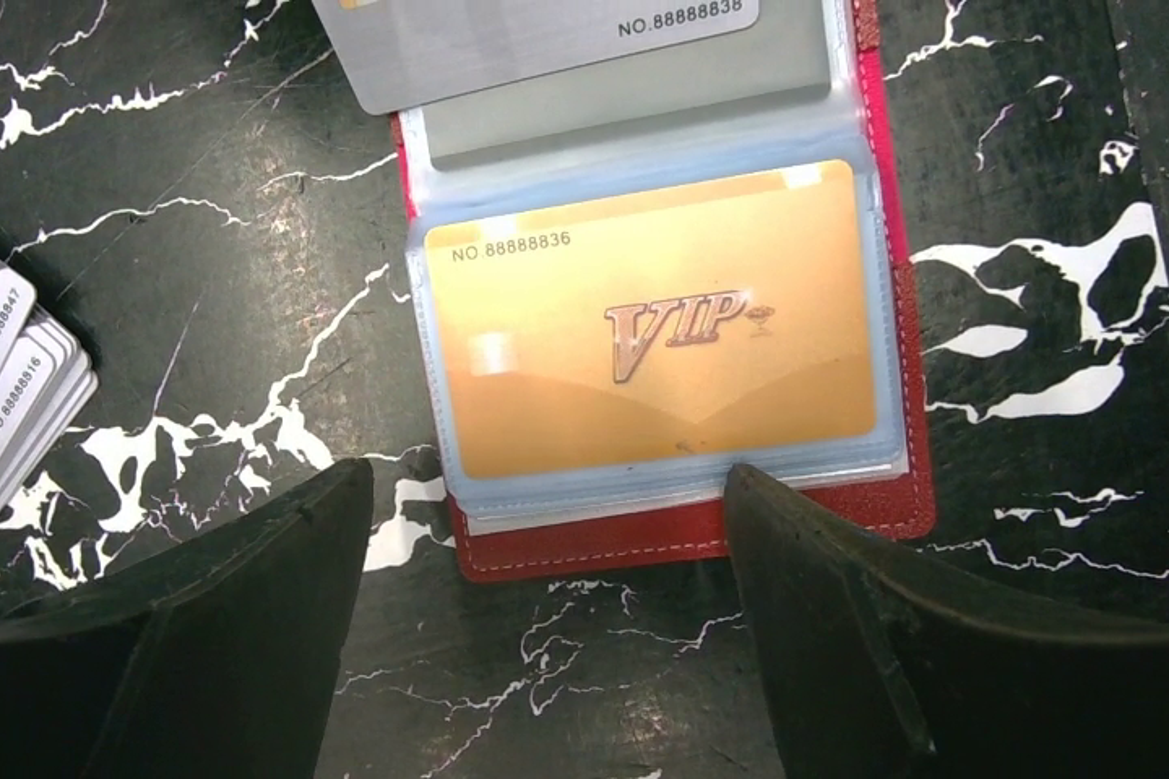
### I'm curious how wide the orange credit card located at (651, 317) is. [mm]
55 millimeters

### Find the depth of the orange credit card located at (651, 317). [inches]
5.7 inches

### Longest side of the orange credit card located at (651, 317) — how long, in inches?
3.4 inches

